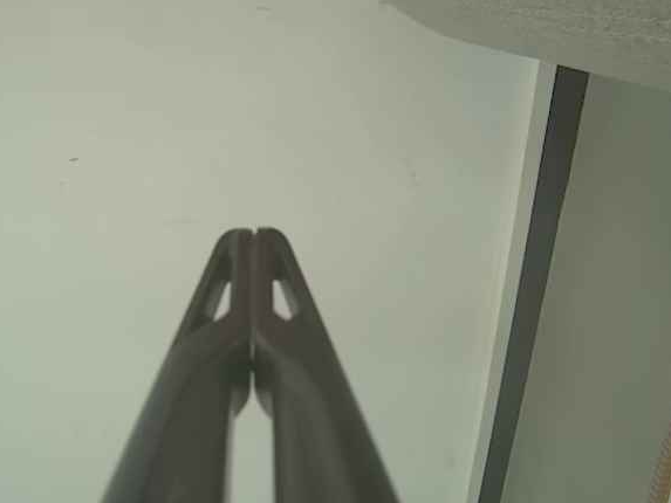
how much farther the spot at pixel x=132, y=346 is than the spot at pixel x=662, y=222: 11.1 cm.
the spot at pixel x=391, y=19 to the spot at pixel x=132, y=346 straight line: 50.8 cm.
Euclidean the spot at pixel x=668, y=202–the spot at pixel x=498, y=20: 40.2 cm.
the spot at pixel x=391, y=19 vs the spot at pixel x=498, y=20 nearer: The spot at pixel x=498, y=20.
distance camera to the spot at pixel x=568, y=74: 66.6 cm.
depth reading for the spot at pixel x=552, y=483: 82.3 cm.
